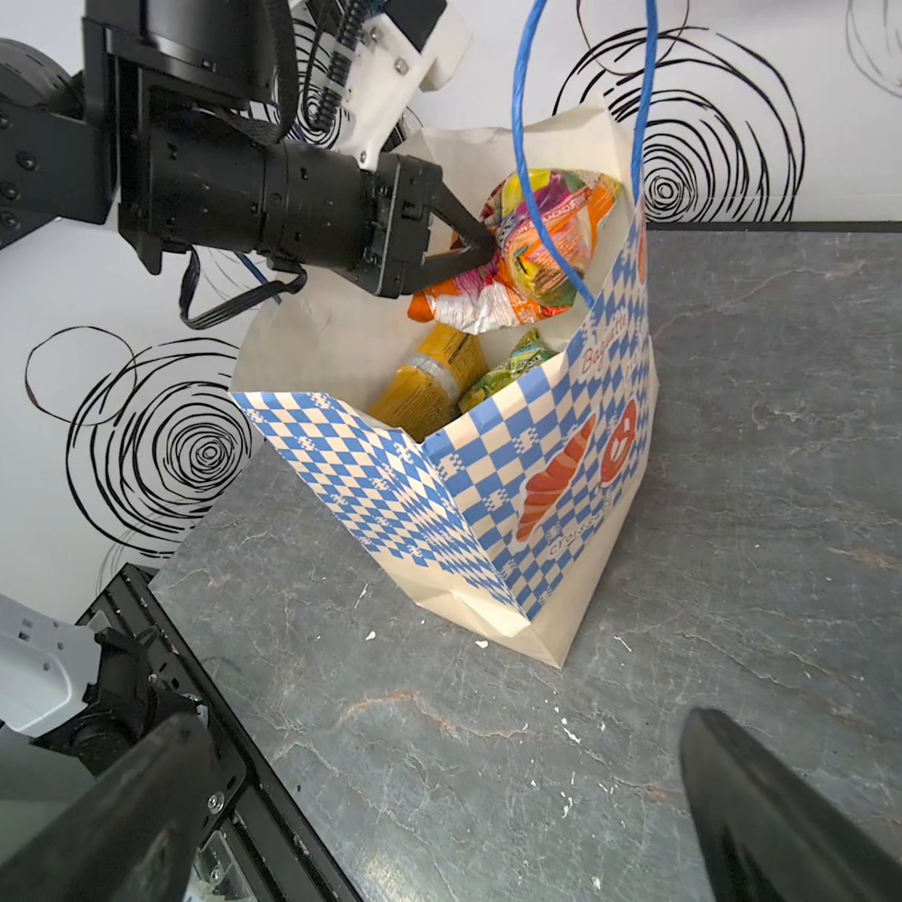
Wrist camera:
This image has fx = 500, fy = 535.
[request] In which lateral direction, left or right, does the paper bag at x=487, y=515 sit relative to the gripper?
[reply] right
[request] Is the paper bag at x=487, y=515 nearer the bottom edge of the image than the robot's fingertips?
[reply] no
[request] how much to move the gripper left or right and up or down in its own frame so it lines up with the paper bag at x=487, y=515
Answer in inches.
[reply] right by 0.9 inches, down by 2.0 inches
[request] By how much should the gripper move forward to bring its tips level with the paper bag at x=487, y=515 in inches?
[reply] about 5.6 inches
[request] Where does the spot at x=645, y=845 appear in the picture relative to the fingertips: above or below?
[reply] below
